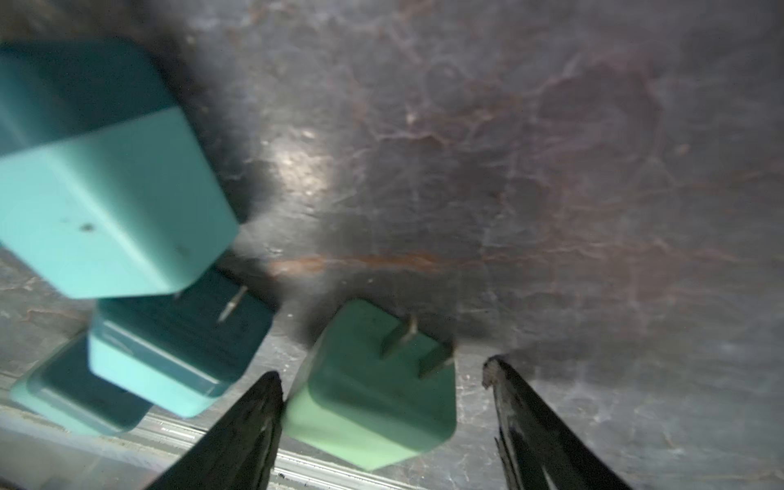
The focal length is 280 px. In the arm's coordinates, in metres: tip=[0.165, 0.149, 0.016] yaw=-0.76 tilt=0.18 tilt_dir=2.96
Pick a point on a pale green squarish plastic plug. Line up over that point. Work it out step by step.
Pale green squarish plastic plug: pixel (371, 409)
Going straight down, the gripper lands at: (388, 397)
Gap right in the image ~ -0.004 m
Gap up in the image ~ 0.014 m, ignoring height (the point only appears below the landing spot because of the viewpoint)
Image right, in the arm's axes = (cos(yaw), sin(yaw)) = (cos(-0.76), sin(-0.76)) = (0.725, -0.689)
Image up, in the arm's axes = (-sin(yaw), cos(yaw)) = (0.689, 0.725)
Move = gap right * image right + gap up * image up = -0.004 * (0.725, -0.689) + 0.014 * (0.689, 0.725) = (0.007, 0.013) m
New position = tip + move = (0.165, 0.149) + (0.007, 0.013) = (0.172, 0.162) m
Distance to move = sqrt(0.007**2 + 0.013**2) = 0.015 m
Lined up before moving (within 0.02 m)? 0.015 < 0.02, so yes
